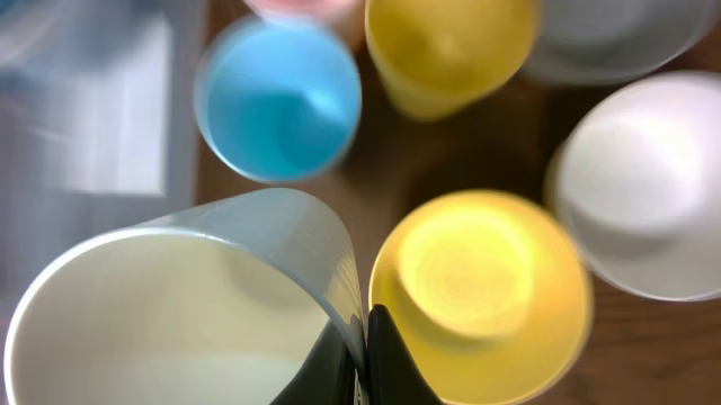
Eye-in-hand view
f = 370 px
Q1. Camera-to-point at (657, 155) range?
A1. About 235 millimetres.

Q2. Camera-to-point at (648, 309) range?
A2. About 237 millimetres.

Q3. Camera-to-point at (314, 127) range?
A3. About 251 millimetres.

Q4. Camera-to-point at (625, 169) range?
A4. About 237 millimetres.

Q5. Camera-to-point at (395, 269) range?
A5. About 245 millimetres.

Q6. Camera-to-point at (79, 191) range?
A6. About 259 millimetres.

